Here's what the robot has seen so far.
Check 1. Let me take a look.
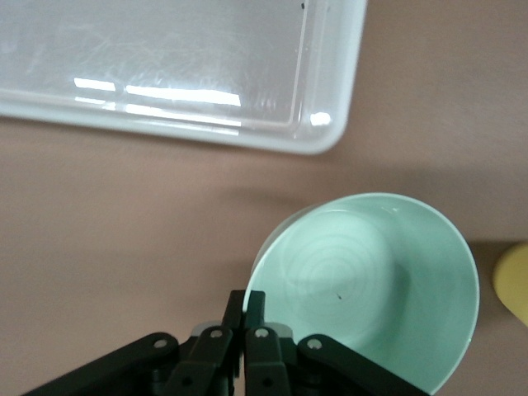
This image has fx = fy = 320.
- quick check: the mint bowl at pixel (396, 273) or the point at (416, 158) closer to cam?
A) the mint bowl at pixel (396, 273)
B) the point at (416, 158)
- A
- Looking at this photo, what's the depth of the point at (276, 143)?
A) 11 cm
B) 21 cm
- B
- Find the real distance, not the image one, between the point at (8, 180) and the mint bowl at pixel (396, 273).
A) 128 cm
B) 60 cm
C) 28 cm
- C
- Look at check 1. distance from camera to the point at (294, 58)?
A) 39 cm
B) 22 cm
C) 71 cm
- B
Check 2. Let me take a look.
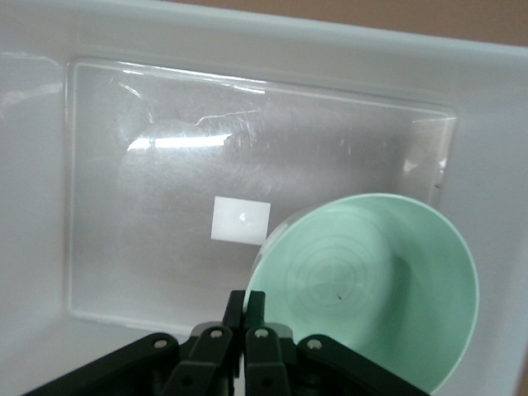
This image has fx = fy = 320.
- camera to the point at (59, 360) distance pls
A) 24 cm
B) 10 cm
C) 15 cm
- A
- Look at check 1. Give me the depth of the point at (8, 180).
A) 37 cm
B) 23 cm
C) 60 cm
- B
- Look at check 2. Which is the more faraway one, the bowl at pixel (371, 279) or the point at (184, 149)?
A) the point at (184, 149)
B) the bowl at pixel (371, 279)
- A
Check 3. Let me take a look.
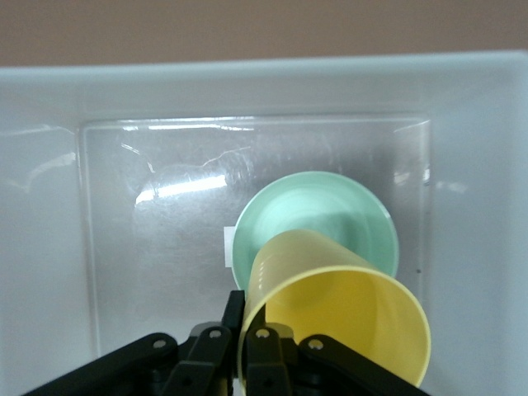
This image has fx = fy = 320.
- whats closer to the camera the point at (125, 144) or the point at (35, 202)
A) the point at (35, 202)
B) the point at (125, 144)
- A
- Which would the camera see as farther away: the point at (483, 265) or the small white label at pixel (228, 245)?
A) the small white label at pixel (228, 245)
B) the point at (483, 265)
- A
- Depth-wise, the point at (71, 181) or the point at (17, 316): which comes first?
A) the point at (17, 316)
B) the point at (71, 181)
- A
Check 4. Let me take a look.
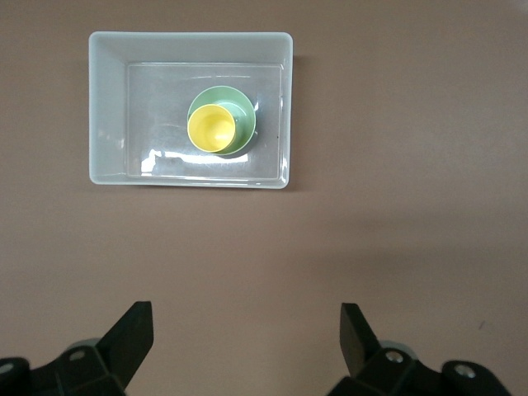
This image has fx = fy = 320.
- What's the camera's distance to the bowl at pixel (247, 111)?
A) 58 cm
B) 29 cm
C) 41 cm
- A
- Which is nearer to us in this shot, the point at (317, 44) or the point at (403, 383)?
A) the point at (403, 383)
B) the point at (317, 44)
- A
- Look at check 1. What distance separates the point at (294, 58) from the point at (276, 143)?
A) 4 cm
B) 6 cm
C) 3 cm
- B
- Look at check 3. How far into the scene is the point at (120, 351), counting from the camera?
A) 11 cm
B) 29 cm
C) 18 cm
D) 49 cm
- A
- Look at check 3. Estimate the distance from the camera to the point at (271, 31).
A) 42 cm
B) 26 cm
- B
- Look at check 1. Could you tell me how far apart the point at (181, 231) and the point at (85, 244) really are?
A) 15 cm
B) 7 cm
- B
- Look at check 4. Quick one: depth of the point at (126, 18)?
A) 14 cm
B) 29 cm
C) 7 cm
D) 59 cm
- D
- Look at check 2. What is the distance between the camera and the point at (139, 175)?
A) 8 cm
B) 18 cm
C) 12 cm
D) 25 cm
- D
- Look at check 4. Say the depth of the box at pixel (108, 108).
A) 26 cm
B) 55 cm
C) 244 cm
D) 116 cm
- B
